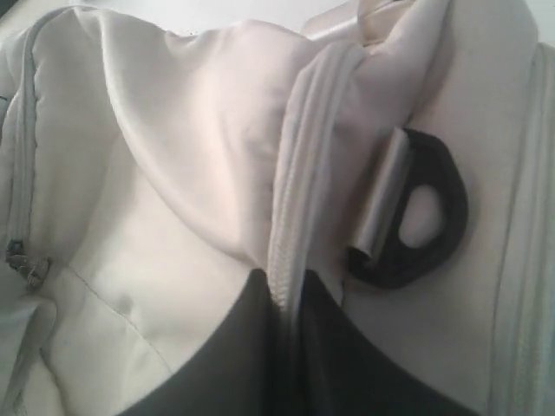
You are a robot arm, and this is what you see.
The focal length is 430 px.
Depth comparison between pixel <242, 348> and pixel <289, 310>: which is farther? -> pixel <289, 310>
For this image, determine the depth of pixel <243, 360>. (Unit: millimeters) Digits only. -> 75
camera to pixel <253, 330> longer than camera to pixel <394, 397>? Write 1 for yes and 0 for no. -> 1
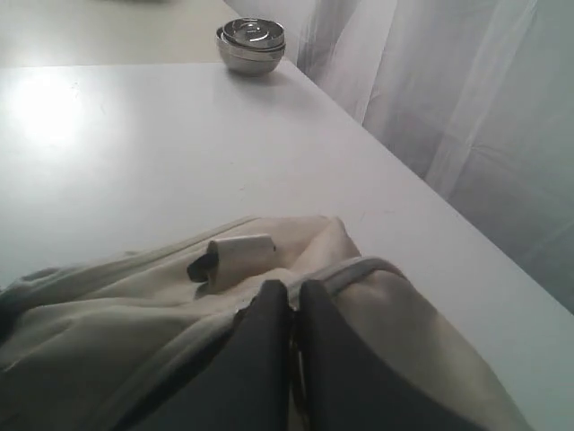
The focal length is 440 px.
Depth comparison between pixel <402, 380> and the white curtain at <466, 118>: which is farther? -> white curtain at <466, 118>
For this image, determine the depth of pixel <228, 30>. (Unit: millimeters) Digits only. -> 893
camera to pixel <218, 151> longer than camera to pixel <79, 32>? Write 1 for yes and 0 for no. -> 0
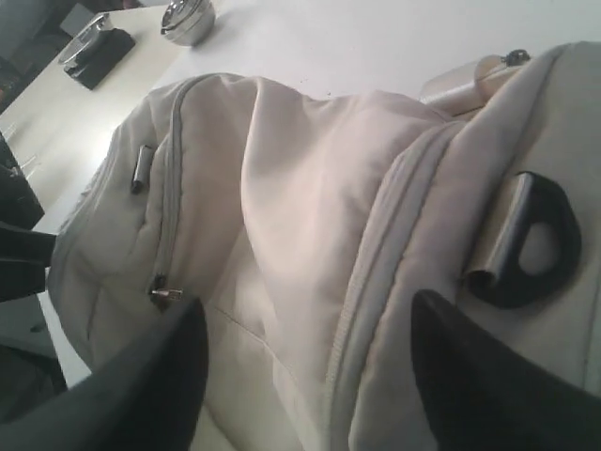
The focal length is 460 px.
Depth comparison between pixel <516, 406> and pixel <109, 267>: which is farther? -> pixel <109, 267>
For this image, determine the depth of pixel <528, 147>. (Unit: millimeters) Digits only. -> 189
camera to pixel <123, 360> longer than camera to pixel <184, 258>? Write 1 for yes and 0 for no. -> 0
